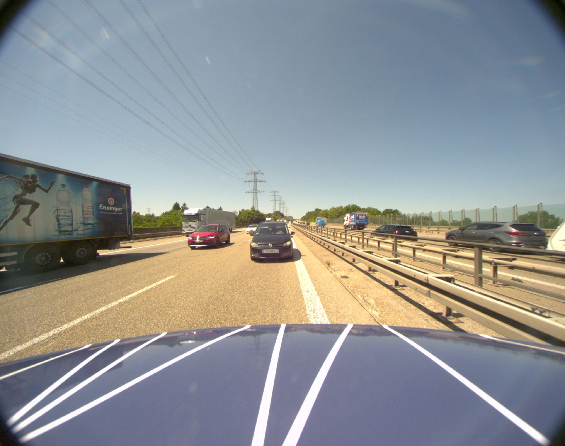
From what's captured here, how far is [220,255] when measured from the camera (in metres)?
10.7

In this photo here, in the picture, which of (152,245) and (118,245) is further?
(152,245)

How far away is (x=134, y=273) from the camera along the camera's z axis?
7.16 m

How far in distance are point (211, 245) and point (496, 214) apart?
30770 millimetres

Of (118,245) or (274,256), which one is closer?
(274,256)

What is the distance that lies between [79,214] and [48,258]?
1.94 m

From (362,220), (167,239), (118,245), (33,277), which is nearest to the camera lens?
(33,277)

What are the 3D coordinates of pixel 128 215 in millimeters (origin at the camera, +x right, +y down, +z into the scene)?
(-8520, -511, 10876)

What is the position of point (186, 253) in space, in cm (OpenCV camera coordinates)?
(-596, 170, 1211)

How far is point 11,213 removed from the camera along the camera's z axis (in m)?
6.24

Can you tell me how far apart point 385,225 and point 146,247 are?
157 feet

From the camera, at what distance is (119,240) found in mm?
10957

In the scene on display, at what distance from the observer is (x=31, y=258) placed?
22.1ft

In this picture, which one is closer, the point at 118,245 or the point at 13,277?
the point at 13,277

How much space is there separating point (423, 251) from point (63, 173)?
13.8m

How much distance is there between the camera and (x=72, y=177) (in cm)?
808

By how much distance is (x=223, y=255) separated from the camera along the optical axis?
10709mm

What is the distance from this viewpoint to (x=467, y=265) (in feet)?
17.1

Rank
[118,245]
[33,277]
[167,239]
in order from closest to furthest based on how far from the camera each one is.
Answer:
[33,277]
[118,245]
[167,239]

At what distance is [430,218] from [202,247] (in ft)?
118

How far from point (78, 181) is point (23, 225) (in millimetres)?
2598

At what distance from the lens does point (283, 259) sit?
9.02 m

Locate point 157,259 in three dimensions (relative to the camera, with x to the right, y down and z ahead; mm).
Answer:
(-6341, 1745, 9957)
